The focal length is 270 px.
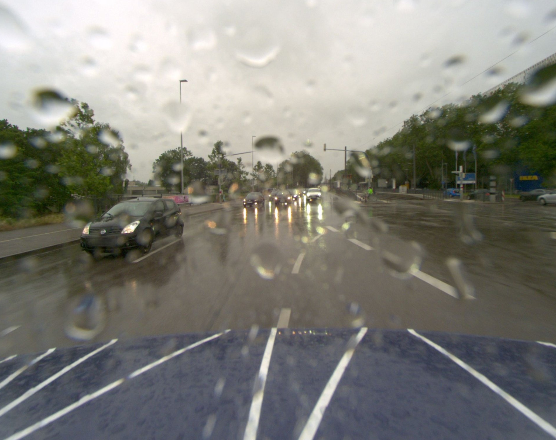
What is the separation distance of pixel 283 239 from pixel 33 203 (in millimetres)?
39488

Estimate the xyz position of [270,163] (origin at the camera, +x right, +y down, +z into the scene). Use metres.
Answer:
(-2.21, -15.89, 73.05)

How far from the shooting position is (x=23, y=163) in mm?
33837

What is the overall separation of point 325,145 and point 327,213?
1430 cm

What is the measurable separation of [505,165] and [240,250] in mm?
57597

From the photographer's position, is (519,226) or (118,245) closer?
(118,245)

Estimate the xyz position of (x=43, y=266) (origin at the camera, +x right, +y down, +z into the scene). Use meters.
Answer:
(-5.78, 1.13, 6.59)

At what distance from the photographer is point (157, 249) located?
792cm

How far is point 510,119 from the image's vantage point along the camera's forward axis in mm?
48494

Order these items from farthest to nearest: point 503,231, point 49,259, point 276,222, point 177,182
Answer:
point 177,182 → point 276,222 → point 503,231 → point 49,259

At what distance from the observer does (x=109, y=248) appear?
649 centimetres

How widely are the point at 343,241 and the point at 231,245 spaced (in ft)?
11.7

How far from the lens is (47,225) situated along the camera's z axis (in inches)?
486

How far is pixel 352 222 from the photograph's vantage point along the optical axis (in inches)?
514

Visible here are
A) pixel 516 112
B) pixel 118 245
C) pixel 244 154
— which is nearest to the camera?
pixel 118 245

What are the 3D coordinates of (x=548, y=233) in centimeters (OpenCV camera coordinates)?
(910, 43, 920)

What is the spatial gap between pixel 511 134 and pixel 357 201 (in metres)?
41.6

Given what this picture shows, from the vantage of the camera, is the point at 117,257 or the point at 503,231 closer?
the point at 117,257

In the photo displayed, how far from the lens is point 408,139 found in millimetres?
62584

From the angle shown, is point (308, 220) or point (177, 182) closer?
point (308, 220)

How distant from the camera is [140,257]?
698 cm

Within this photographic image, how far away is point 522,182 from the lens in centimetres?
7159

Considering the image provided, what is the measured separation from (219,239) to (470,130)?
6057 cm
